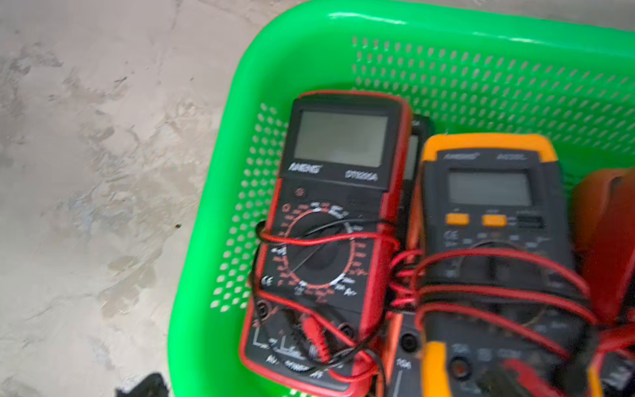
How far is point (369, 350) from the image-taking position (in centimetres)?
18.5

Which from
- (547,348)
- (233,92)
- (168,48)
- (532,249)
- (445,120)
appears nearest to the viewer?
(547,348)

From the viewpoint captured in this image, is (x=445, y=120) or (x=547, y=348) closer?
(x=547, y=348)

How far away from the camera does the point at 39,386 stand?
0.296 meters

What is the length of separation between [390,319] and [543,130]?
18.5 centimetres

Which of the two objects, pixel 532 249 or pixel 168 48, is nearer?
pixel 532 249

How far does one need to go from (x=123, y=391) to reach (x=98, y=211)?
154mm

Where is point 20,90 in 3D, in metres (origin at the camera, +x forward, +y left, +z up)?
(0.354, 0.309, 0.104)

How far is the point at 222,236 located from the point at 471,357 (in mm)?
146

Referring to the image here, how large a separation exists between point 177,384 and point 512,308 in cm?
17.6

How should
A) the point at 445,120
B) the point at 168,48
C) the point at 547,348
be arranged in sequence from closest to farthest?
the point at 547,348 → the point at 445,120 → the point at 168,48

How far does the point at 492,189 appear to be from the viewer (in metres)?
0.168

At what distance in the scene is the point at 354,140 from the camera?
8.75 inches

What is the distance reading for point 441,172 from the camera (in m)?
0.179

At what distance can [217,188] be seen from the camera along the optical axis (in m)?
0.203

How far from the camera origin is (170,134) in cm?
32.6

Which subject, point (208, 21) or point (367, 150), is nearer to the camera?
point (367, 150)

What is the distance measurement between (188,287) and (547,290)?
0.182m

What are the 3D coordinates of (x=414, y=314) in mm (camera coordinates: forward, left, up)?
(193, -58, -65)

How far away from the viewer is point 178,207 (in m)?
0.314

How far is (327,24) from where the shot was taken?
0.217m

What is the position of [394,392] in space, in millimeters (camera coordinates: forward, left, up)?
(187, -45, -105)
